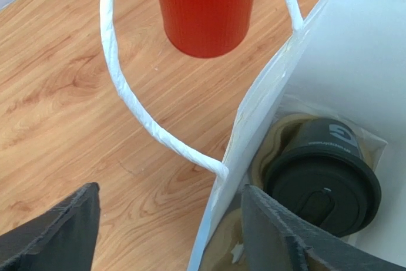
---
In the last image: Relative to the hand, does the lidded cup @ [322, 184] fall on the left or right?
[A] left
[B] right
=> B
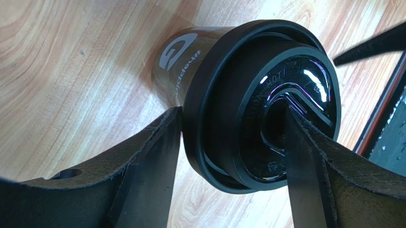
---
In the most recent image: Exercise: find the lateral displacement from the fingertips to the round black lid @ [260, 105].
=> 12 mm to the right
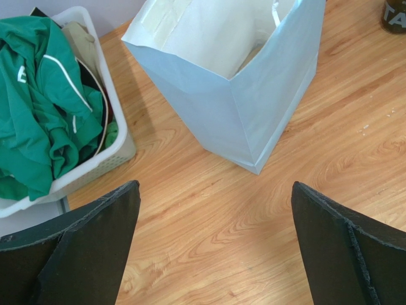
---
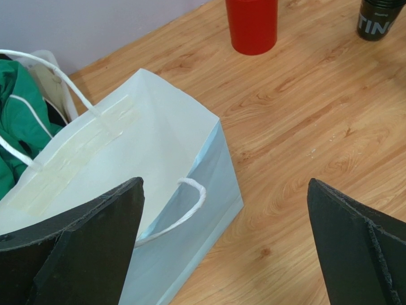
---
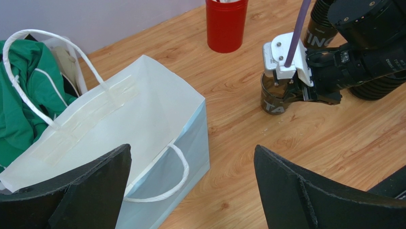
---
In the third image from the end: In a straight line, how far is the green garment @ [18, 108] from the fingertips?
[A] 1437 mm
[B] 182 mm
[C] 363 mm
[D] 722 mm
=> C
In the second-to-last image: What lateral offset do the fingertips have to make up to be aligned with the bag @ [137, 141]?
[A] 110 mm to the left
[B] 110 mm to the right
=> A
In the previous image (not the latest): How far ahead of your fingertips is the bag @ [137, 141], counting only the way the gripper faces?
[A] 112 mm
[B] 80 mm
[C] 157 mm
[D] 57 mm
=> C
